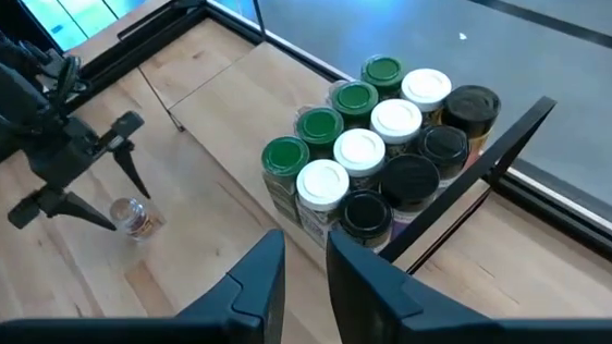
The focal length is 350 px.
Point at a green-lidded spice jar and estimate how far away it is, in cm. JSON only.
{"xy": [381, 69], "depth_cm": 35.5}
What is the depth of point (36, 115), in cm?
34.3
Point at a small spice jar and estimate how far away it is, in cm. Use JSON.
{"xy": [408, 173], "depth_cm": 28.6}
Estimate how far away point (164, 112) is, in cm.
61.1
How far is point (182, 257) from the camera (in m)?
0.461
